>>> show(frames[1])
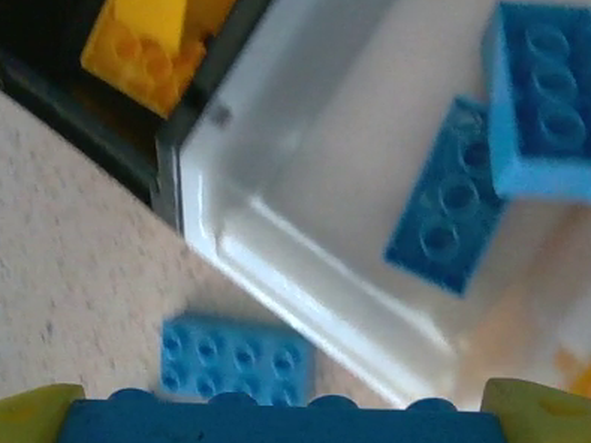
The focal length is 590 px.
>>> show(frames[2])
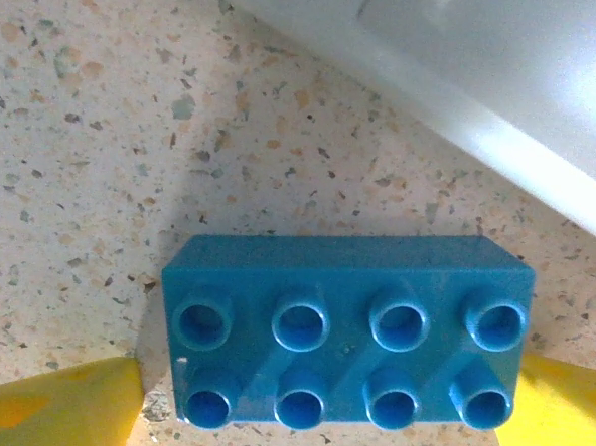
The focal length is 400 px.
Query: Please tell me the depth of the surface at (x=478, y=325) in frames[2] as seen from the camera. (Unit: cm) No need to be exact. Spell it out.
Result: seven centimetres
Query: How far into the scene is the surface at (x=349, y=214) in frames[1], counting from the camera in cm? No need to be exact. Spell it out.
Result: twenty-four centimetres
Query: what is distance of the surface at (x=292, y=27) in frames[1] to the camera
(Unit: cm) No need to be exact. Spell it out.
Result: sixteen centimetres
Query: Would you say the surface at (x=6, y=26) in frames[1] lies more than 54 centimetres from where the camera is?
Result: no
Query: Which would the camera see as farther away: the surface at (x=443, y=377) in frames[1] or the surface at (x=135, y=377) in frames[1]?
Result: the surface at (x=135, y=377) in frames[1]
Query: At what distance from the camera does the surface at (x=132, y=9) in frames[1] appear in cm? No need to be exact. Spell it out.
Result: twenty-one centimetres
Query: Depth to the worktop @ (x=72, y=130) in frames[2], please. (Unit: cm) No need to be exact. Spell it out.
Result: eight centimetres
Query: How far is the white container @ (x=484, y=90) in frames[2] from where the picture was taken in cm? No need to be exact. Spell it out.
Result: eight centimetres
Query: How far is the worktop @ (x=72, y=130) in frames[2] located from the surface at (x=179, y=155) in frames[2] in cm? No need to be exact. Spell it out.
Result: two centimetres
